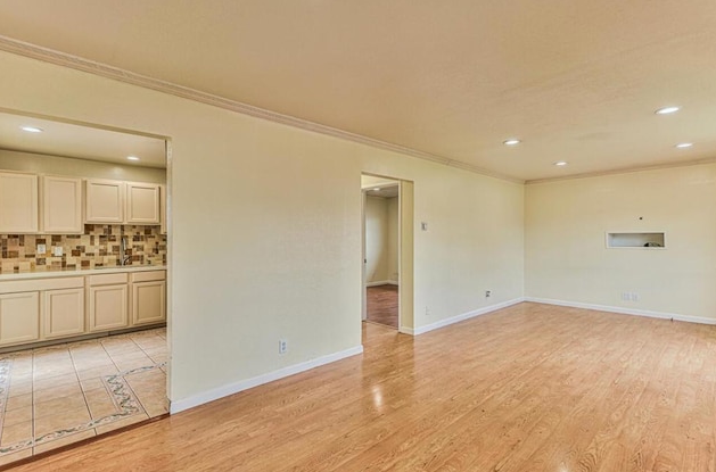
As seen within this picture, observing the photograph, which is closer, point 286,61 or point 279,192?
point 286,61

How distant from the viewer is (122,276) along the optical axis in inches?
187

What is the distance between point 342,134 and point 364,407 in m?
2.69

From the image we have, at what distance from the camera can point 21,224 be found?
4276 millimetres

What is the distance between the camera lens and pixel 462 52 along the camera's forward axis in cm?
217

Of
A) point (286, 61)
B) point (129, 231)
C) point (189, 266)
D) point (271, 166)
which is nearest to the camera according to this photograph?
point (286, 61)

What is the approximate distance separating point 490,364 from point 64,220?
5517 mm

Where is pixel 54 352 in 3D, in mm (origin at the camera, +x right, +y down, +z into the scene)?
(-3541, 1353, 4107)

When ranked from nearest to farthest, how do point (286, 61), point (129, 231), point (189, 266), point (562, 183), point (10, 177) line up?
point (286, 61) → point (189, 266) → point (10, 177) → point (129, 231) → point (562, 183)

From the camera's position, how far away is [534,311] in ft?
20.4

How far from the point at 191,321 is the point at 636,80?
12.5 feet

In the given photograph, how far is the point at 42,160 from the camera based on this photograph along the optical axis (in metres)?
4.58

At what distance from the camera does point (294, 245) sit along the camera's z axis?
347 cm

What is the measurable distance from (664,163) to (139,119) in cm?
696

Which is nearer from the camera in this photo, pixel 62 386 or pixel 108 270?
pixel 62 386

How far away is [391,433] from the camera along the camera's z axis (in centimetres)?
244

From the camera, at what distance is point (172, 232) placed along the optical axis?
2703 millimetres

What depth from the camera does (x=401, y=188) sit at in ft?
16.0

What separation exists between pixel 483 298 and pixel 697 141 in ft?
11.4

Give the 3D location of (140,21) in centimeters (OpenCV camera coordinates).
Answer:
(-115, -114, 186)

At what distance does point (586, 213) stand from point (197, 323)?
657cm

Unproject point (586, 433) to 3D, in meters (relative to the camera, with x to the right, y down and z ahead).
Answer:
(1.59, 1.38, 2.43)

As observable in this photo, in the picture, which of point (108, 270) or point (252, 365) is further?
point (108, 270)
